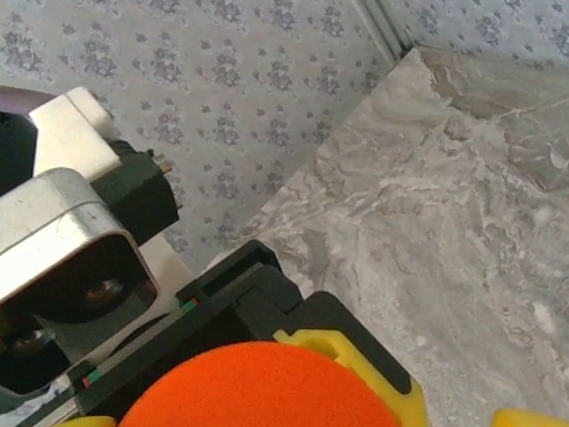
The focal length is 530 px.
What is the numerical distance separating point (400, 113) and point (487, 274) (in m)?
0.31

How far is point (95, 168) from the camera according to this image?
0.13 m

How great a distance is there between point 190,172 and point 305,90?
0.726ft

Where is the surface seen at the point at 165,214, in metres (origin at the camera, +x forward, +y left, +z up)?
(0.135, 0.030, 0.000)

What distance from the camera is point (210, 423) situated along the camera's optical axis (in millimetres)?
79

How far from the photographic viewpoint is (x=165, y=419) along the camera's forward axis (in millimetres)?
79

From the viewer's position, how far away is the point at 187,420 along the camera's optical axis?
0.08 metres

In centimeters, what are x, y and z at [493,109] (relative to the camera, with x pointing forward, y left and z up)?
(64.1, -25.5, 12.7)

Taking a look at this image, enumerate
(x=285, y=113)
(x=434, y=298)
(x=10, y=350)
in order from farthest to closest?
(x=285, y=113) > (x=434, y=298) > (x=10, y=350)

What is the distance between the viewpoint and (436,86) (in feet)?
2.40

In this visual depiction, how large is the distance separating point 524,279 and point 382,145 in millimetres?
296

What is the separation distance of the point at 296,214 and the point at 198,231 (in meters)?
0.18

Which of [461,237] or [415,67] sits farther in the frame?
[415,67]

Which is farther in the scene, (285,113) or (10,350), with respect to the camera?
(285,113)

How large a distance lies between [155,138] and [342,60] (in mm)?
320

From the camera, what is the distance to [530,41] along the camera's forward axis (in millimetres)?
635

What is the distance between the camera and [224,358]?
0.09 metres

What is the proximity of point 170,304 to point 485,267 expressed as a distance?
420 mm

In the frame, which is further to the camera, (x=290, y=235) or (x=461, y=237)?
(x=290, y=235)

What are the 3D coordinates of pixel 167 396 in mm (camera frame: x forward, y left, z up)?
(81, 18, -29)

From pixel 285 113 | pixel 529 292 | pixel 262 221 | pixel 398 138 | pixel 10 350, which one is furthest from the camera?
pixel 285 113

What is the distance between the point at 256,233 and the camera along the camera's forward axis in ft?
2.51

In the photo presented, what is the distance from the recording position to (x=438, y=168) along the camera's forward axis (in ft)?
2.08
